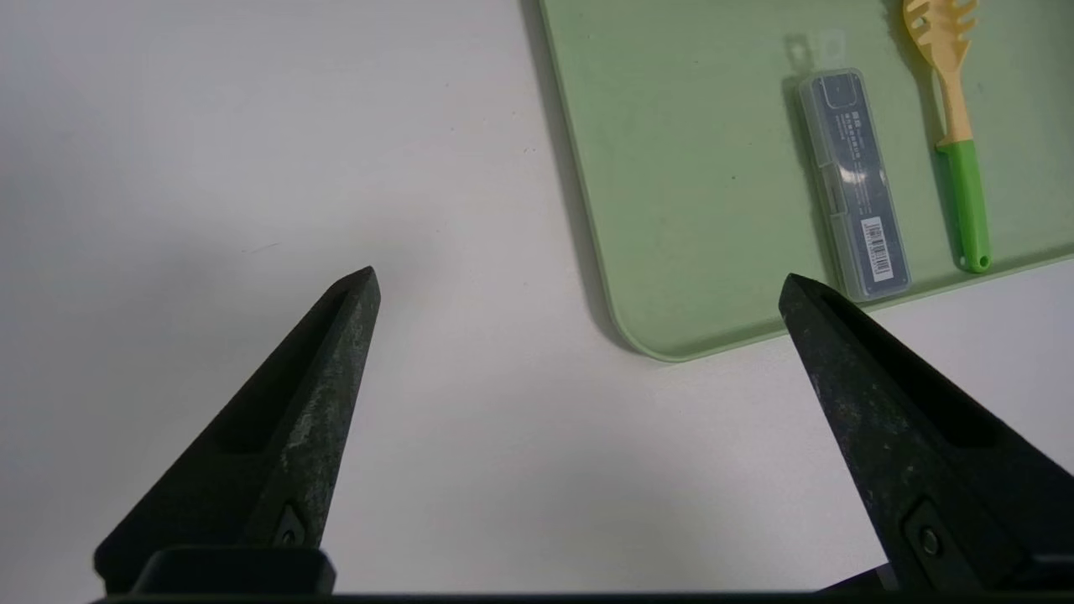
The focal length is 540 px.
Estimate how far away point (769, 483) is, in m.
0.285
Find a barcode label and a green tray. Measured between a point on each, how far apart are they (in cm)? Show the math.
Barcode label: at (870, 225), depth: about 28.6 cm
Green tray: at (680, 70), depth: about 28.4 cm
Offset across the image: about 13.0 cm
Depth offset = 28.6 - 28.4 = 0.2 cm
Total distance = sqrt(offset across the image^2 + depth offset^2) = sqrt(13.0^2 + 0.2^2) = 13.0 cm
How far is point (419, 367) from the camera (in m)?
0.249
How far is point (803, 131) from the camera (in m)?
0.298
